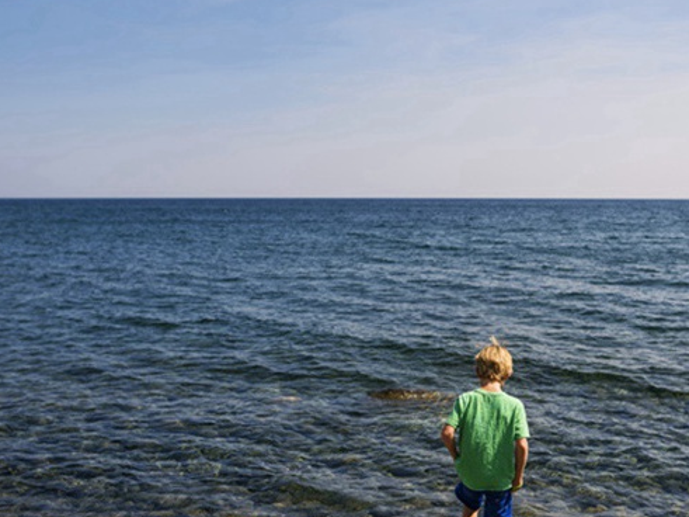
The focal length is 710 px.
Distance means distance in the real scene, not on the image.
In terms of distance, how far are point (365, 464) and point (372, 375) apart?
5330 mm

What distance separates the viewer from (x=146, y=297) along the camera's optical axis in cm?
3019

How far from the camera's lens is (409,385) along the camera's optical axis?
1564 centimetres

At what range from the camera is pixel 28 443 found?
41.0 feet

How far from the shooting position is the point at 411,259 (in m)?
44.5

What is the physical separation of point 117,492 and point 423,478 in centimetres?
440

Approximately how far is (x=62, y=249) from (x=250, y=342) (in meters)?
41.1

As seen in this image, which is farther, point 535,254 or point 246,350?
point 535,254

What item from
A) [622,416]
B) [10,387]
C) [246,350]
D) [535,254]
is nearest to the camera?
[622,416]

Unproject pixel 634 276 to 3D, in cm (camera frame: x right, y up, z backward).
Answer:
(1408, -84, -3331)

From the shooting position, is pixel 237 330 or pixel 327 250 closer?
pixel 237 330

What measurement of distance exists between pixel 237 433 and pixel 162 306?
1558 centimetres

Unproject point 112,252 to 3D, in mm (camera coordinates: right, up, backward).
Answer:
(-16602, 366, -53959)

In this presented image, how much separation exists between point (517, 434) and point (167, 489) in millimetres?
6136

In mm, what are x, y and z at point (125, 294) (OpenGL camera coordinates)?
(-9088, -1551, -31088)

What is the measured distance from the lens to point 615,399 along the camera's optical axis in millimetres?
13863

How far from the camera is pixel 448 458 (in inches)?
439

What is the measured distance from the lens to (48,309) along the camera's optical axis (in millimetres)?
26920

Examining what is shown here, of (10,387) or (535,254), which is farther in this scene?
(535,254)

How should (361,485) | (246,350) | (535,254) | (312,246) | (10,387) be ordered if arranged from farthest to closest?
(312,246)
(535,254)
(246,350)
(10,387)
(361,485)

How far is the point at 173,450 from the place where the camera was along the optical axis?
39.2 ft

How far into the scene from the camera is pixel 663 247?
163ft

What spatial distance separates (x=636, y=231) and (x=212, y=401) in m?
66.0
